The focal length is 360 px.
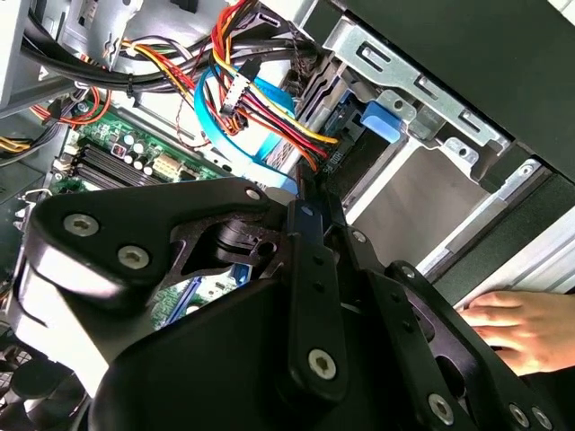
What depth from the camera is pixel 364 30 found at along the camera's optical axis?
0.12 metres

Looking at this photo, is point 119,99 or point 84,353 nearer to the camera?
point 84,353

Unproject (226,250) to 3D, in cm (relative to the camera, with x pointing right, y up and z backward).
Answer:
(-1.9, -1.1, -11.2)

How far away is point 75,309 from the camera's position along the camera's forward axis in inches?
2.63

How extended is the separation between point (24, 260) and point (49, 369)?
1.066ft

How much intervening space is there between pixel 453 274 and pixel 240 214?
0.11 meters

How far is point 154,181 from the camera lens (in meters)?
0.31

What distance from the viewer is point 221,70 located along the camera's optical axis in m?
0.15

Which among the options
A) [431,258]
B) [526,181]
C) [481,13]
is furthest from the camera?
[431,258]

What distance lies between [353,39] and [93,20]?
18.0cm

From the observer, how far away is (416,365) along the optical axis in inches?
2.94

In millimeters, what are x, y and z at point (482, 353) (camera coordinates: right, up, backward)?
(53, -38, -95)

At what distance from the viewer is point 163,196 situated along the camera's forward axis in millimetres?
92

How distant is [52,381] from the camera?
31.4 centimetres

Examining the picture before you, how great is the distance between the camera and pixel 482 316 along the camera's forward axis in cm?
37.9

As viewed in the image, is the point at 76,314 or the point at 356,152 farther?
the point at 356,152

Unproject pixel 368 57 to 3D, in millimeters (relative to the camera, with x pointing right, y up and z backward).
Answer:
(29, 55, -123)

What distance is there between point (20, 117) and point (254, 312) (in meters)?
0.33

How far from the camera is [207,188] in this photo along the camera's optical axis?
104 millimetres

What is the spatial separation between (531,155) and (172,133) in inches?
10.12

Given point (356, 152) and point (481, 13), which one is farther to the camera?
point (356, 152)

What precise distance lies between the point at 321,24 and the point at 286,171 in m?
0.07

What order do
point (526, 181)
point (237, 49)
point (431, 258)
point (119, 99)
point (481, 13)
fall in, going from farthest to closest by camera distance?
1. point (119, 99)
2. point (237, 49)
3. point (431, 258)
4. point (526, 181)
5. point (481, 13)
